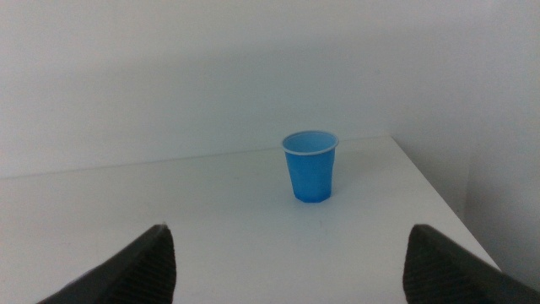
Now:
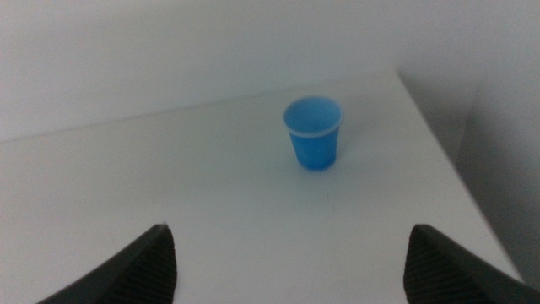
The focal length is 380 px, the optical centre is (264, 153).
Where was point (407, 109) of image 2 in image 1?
[402, 161]
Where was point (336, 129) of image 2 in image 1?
[332, 149]
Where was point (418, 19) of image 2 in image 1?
[409, 88]
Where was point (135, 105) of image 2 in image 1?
[145, 149]
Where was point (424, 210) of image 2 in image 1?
hidden
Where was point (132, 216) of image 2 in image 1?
[122, 234]
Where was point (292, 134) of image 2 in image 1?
[288, 153]
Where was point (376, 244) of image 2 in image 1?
[369, 259]
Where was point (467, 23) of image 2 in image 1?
[454, 95]
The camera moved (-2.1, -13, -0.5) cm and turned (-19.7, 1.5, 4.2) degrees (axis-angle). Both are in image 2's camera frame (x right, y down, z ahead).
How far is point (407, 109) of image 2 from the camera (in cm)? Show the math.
In image 1: (402, 161)
Lens distortion: small
Without the rotation = (402, 161) rotated by (19.7, -1.5, -4.2) degrees = (394, 16)
Disparity in y = 16 - 109 = -93 px
Pixels from centre = 16 - 153 = -137 px
Depth = (focal length * move down - pixels from centre * move ahead) / disparity = (380 * (-13) - (-137) * (-0.5)) / (-93) = (-4940 - 68.5) / (-93) = -5008.5 / (-93) = 53.9 cm
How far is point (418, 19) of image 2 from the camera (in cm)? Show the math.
In image 1: (409, 88)
Lens distortion: small
Without the rotation = (409, 88) rotated by (19.7, -1.5, -4.2) degrees = (405, -72)
Disparity in y = -72 - 19 = -91 px
Pixels from centre = -72 - 153 = -225 px
Depth = (focal length * move down - pixels from centre * move ahead) / disparity = (380 * (-13) - (-225) * (-0.5)) / (-91) = (-4940 - 112.5) / (-91) = -5052.5 / (-91) = 55.5 cm
